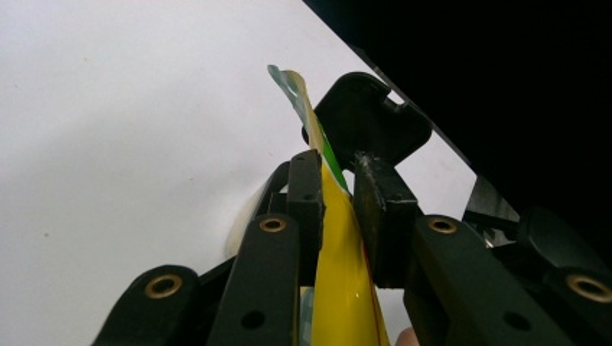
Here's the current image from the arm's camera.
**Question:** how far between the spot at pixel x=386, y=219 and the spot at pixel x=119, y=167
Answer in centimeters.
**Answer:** About 24.7 centimeters

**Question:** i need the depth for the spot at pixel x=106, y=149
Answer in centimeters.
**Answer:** About 25.6 centimeters

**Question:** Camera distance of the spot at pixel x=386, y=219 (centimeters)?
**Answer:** About 7.9 centimeters

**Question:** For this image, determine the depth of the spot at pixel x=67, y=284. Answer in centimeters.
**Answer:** About 21.1 centimeters

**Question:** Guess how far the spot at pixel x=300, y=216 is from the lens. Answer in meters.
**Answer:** About 0.079 meters

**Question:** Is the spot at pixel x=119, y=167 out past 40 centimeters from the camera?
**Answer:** No

